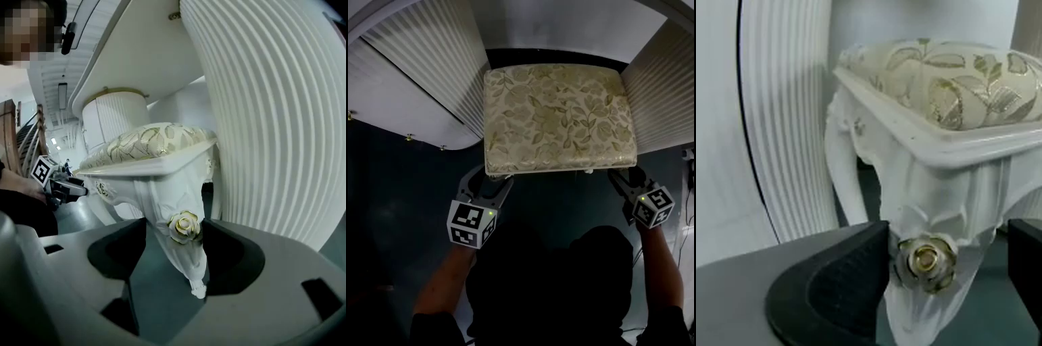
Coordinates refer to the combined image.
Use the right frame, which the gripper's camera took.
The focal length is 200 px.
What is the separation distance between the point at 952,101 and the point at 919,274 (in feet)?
0.226

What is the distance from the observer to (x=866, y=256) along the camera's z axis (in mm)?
75

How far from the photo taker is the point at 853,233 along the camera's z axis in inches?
3.15

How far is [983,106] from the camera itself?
60 mm

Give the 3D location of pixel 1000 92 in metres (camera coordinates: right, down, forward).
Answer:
(0.046, -0.028, 0.059)

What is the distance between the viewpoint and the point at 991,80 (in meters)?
0.058

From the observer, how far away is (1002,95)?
5.9 centimetres

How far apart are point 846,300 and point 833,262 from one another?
18 millimetres

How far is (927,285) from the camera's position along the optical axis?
0.082 meters

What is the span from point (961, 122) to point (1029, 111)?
0.038 metres

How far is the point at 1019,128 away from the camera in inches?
2.75

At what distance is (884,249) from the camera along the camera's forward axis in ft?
0.289

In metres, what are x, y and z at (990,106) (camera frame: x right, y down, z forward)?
(0.042, -0.023, 0.060)

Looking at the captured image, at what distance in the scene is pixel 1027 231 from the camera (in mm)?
62

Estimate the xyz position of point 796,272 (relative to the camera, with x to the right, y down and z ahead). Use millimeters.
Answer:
(-20, 26, 56)
